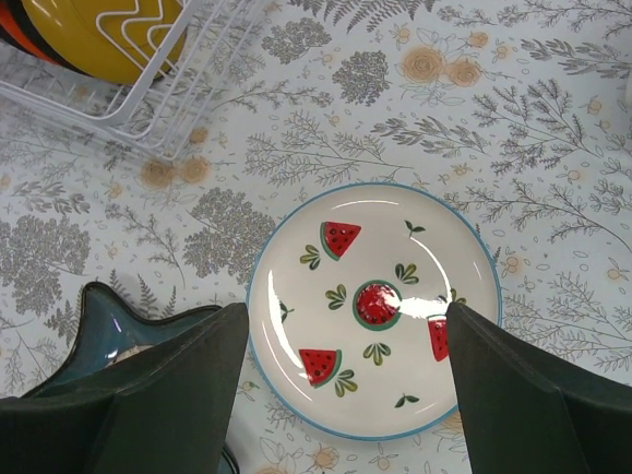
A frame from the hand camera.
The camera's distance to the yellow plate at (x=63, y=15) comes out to 38.8 cm.
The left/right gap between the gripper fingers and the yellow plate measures 26.2 cm left.
